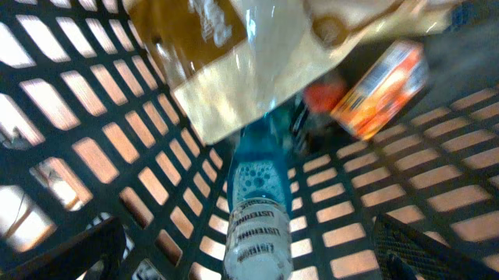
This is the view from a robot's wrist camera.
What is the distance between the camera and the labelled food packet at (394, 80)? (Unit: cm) ~21.0 centimeters
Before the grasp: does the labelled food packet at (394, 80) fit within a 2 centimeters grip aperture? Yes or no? no
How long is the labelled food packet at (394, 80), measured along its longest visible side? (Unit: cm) ~10.0 centimeters
